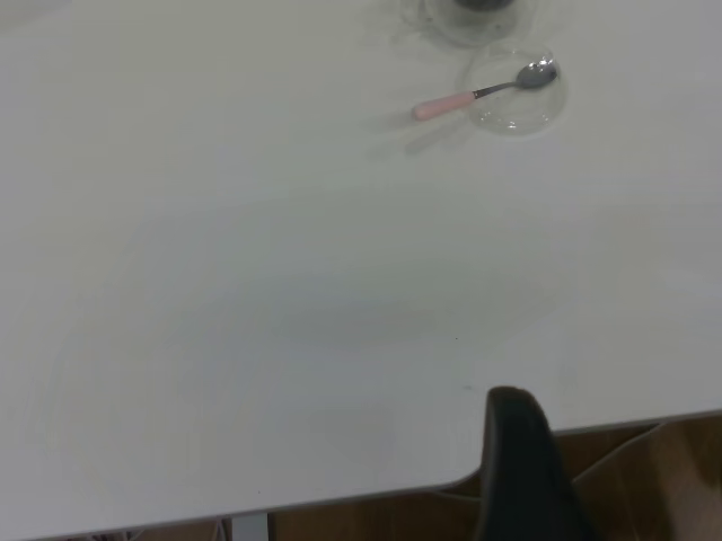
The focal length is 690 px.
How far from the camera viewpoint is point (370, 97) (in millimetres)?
581

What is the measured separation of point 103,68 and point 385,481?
16.67 inches

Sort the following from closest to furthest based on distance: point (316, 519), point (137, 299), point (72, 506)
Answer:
point (72, 506), point (137, 299), point (316, 519)

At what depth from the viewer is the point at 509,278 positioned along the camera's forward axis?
50.7 centimetres

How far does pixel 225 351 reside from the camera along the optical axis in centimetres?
49.0

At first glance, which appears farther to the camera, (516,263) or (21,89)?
(21,89)

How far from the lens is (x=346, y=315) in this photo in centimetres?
49.9

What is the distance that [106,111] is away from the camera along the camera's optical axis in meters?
0.583

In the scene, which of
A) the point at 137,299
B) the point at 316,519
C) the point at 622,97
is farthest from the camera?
the point at 316,519

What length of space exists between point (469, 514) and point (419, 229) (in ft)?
2.685

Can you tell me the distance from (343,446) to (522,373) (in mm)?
133

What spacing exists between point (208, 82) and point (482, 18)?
0.794 ft

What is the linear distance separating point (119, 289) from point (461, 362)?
0.256 meters

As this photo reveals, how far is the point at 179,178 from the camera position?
0.552 metres

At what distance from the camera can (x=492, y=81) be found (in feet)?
1.915

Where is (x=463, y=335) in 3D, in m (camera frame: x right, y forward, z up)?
(0.067, 0.490, -0.040)

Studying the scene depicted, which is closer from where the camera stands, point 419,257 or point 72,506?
point 72,506

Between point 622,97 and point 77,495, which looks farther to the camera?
point 622,97

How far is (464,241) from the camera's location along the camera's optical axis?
521 millimetres

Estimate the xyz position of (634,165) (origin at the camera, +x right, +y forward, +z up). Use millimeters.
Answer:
(208, 544, 89)

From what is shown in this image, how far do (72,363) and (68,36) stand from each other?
1.013 feet

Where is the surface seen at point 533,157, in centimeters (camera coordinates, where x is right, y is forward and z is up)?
(13.0, 55.1, 9.7)

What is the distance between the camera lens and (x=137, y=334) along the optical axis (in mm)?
498
